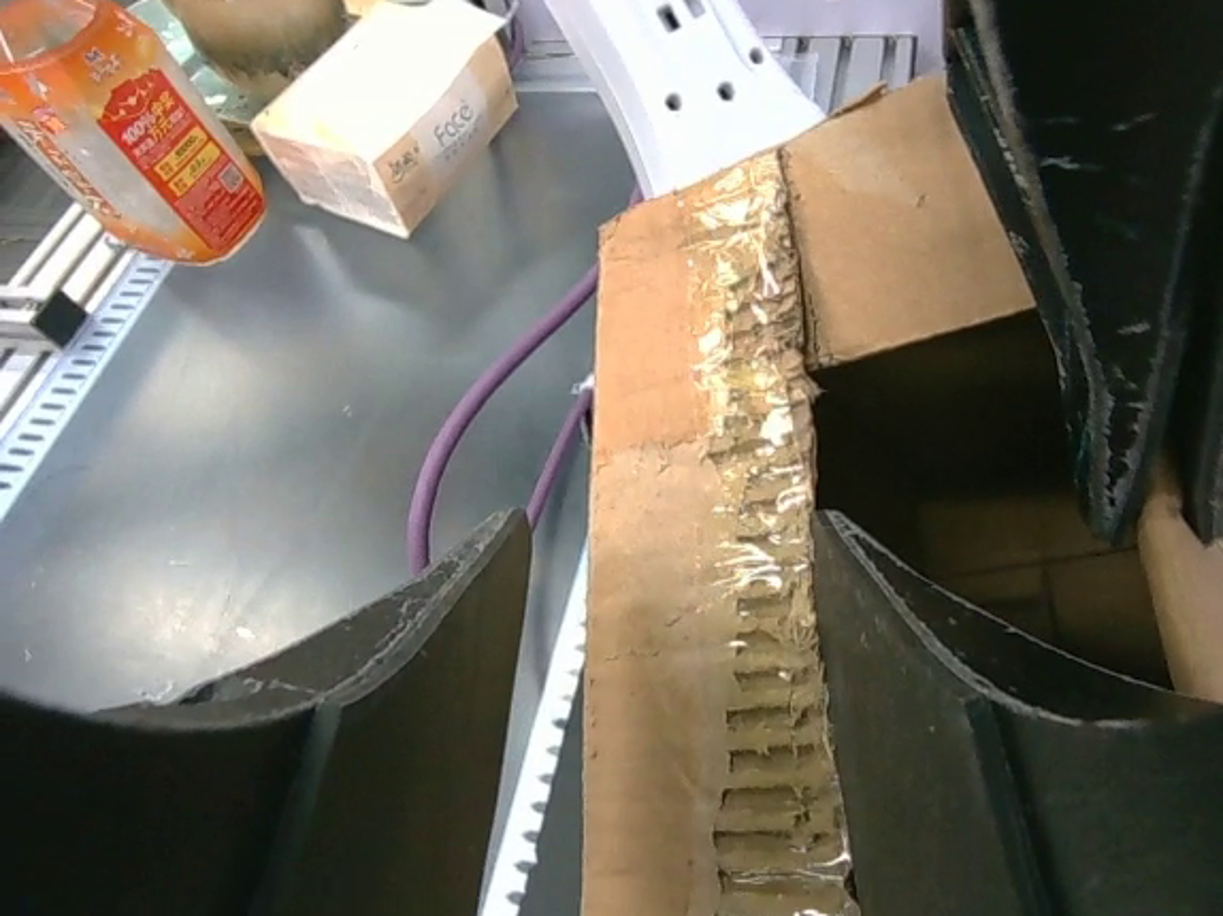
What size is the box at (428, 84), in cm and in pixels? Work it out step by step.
Actual size ≈ 16.9 cm
Edges: (305, 201), (499, 19)
Size in the image = √((499 − 305)² + (201 − 19)²) = 266 px
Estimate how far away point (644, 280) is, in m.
0.169
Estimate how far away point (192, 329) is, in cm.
49.9
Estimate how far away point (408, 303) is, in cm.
48.2
